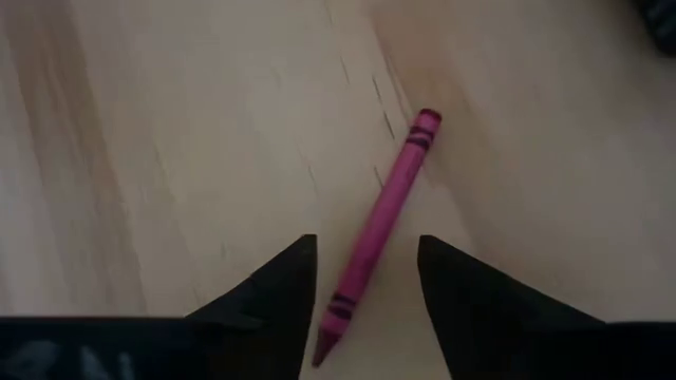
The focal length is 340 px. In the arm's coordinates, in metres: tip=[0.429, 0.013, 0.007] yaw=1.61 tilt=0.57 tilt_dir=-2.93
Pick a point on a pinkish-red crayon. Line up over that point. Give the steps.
Pinkish-red crayon: pixel (386, 210)
Where the gripper would land: (372, 252)
Gap right in the image ≈ 0.005 m
Gap up in the image ≈ 0.014 m
Image right, in the arm's axes = (cos(yaw), sin(yaw)) = (cos(1.61), sin(1.61)) = (-0.039, 0.999)
Image up, in the arm's axes = (-sin(yaw), cos(yaw)) = (-0.999, -0.039)
Move = gap right × image right + gap up × image up = 0.005 × (-0.039, 0.999) + 0.014 × (-0.999, -0.039) = (-0.014, 0.004) m
Target = tip + move = (0.429, 0.013) + (-0.014, 0.004) = (0.415, 0.017) m
Length of the move = √((-0.014)² + 0.004²) = 0.015 m
Lined up to begin with (within 0.02 m)? 0.015 < 0.02, so yes
